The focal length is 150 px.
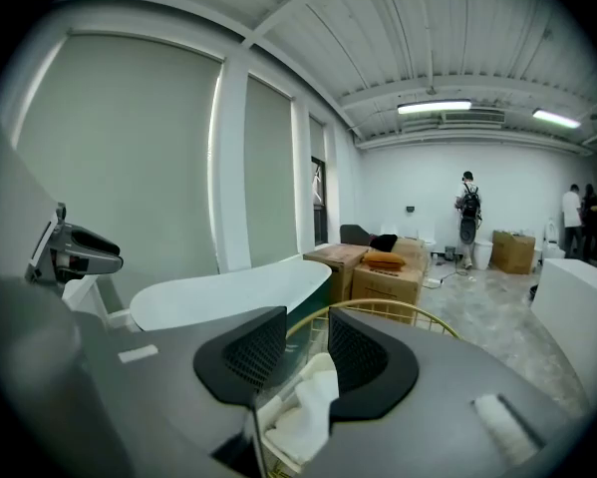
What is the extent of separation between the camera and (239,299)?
664 millimetres

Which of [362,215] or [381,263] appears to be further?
[362,215]

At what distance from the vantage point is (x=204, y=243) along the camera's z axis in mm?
1072

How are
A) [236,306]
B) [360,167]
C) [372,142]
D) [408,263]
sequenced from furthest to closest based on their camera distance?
[360,167], [372,142], [408,263], [236,306]

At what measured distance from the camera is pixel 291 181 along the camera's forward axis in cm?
177.1

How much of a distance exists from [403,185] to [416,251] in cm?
241.8

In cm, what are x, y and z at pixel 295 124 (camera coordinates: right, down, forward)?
(-5.3, -148.5, 166.4)

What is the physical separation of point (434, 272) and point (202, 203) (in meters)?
3.169

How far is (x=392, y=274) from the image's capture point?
1.093 meters

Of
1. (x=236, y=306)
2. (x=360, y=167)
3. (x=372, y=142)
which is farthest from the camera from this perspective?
(x=360, y=167)

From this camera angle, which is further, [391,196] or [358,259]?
[391,196]

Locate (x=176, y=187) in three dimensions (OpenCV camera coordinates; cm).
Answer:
(-86.1, -35.8, 87.1)

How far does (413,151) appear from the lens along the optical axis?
8.321 feet

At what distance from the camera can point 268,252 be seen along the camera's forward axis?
5.116 ft

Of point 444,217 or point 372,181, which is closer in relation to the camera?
point 444,217

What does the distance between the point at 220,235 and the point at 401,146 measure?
394.2cm

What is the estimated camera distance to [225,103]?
0.883 m

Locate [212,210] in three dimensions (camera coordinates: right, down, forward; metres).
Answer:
(-0.665, -0.220, 1.073)

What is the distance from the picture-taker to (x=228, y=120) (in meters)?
0.938

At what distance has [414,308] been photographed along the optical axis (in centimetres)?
29.3

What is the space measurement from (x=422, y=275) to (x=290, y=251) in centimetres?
140.7

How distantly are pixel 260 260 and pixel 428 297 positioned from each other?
1927mm

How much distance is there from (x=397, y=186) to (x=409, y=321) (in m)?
3.047
